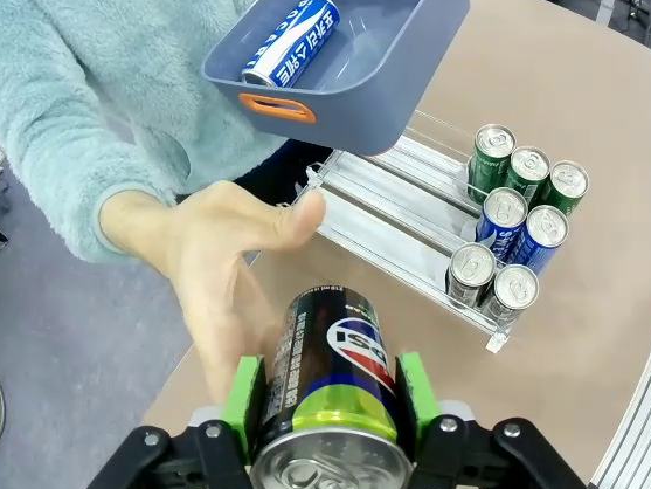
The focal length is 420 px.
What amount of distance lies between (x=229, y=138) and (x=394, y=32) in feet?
0.999

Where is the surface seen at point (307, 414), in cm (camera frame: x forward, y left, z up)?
(10.7, 0.5, -4.6)

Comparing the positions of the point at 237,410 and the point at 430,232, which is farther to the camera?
the point at 430,232

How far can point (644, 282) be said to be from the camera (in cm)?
50.7

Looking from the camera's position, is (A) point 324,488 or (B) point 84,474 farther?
(B) point 84,474

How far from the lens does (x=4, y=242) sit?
2.001m

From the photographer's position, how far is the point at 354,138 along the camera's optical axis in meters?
0.365

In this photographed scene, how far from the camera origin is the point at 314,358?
0.441 feet

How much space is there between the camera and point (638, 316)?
0.491 m

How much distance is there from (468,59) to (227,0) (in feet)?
1.537

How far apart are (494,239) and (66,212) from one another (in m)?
0.454

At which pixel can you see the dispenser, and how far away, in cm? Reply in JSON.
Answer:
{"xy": [383, 194], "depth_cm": 64.1}

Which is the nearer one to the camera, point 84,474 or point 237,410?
point 237,410

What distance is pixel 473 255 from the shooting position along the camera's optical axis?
45.8 centimetres

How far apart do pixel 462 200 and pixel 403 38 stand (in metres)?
0.340

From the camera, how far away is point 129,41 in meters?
0.431

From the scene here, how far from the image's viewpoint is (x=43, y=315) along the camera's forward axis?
5.709 ft

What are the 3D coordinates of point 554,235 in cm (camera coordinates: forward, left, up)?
(42.7, -25.9, 1.0)
